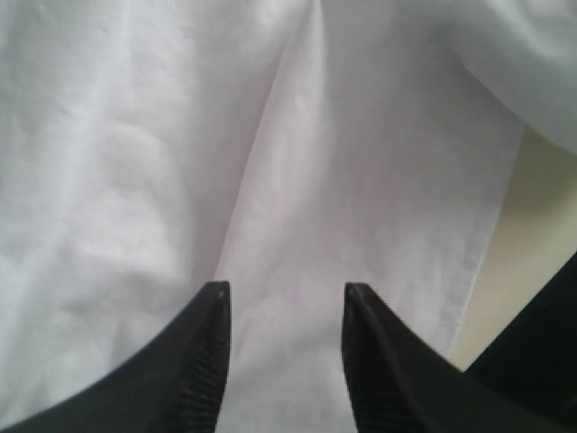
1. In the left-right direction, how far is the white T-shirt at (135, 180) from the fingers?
Left by 2.7 inches.
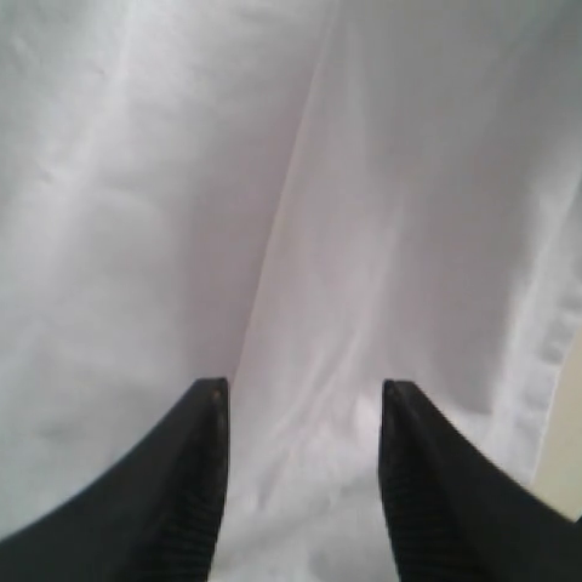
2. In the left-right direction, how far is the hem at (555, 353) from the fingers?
Right by 3.9 inches.
